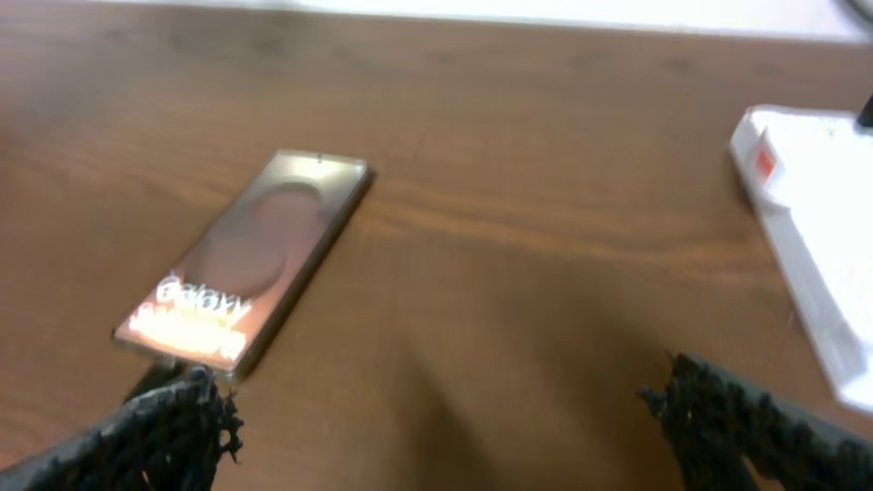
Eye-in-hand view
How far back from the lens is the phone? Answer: Roughly 22cm.
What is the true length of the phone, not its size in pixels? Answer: Roughly 16cm.
